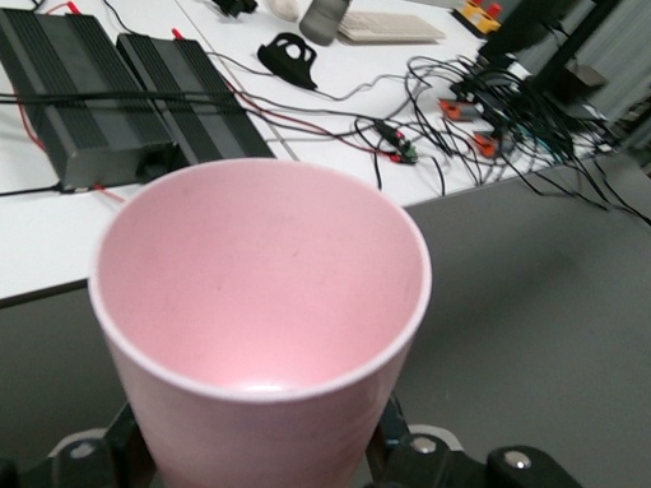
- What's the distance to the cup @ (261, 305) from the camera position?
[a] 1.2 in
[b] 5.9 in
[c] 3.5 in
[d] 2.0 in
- b
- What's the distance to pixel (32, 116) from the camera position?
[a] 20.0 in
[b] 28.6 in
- a
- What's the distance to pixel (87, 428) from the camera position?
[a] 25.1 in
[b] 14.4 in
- b
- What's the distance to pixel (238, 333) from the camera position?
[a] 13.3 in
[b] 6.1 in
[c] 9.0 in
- b
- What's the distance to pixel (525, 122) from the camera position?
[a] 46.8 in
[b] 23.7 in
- a
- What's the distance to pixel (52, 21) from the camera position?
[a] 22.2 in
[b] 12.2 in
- a
